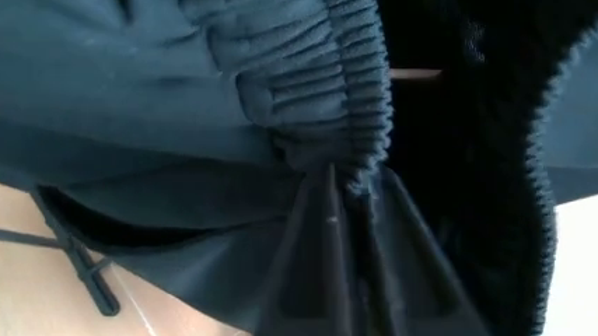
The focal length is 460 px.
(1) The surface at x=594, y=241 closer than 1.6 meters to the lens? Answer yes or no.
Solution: yes
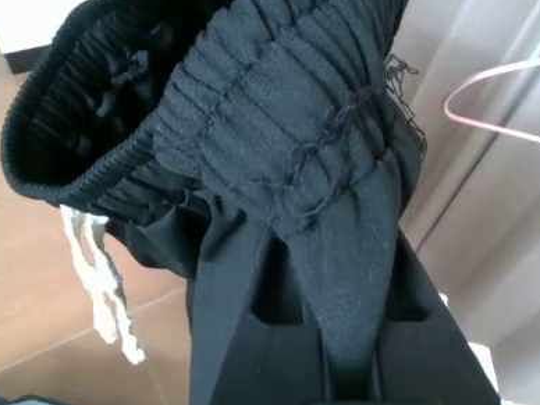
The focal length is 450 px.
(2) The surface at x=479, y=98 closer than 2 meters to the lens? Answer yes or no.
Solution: yes
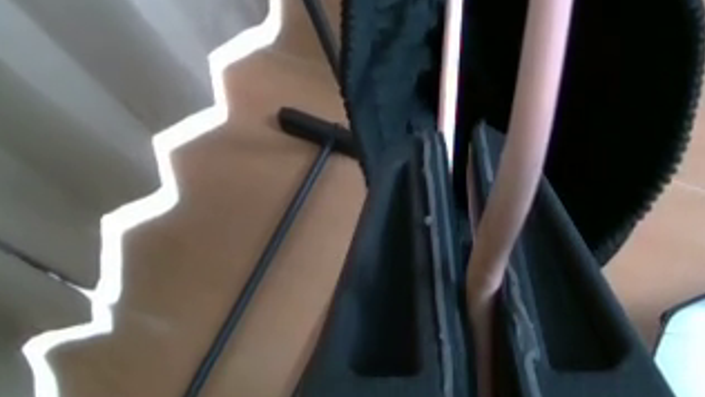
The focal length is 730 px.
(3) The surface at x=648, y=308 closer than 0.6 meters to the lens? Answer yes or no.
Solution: no
